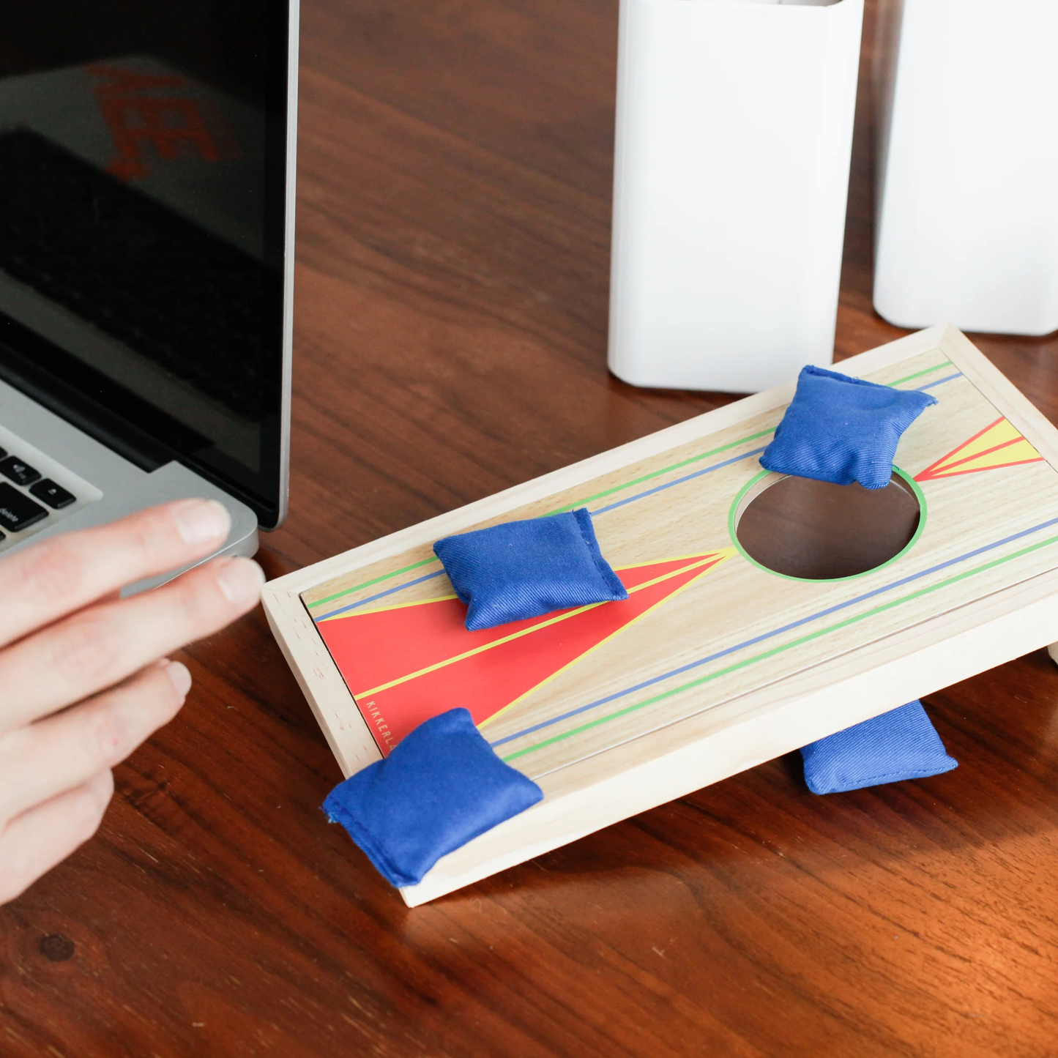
<question>From where this photo was taken, how far away is the point at [461, 444]? I need it in cm. Roughly is fine.</question>
<answer>73 centimeters</answer>
<question>From where this photo was taken, how far away is the blue bean bag @ [428, 798]? I need it in cm. Roughly is fine.</question>
<answer>56 centimeters</answer>
<question>From where this photo was taken, how far away is the point at [868, 813]? I need it in cm. Roughly is fine.</question>
<answer>60 centimeters</answer>
<question>From where this photo was taken, how far away is the point at [989, 274]? I need it in cm. Roughly is fine.</question>
<answer>74 centimeters</answer>
<question>From where this photo was taken, how far away is the point at [479, 738]? I need it in cm. Roughly is fine.</question>
<answer>57 centimeters</answer>
<question>Using depth, how far is the blue bean bag @ [428, 798] from the point at [868, 813]? I need it in cm. Roughly is fine.</question>
<answer>14 centimeters</answer>
<question>How far is the point at [989, 274] to the point at [479, 738]? I need it in cm. Roughly is fine.</question>
<answer>29 centimeters</answer>
